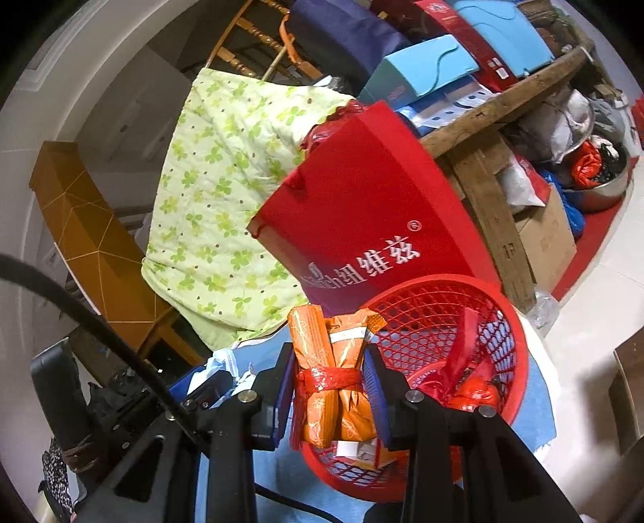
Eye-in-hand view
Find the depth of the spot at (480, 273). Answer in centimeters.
27.6
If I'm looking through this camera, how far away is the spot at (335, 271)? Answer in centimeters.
35.1
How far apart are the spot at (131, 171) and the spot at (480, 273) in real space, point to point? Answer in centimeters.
375.9
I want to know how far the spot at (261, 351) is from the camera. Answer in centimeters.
92.2
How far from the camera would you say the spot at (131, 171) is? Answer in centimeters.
229.1
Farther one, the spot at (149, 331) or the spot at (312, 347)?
spot at (149, 331)
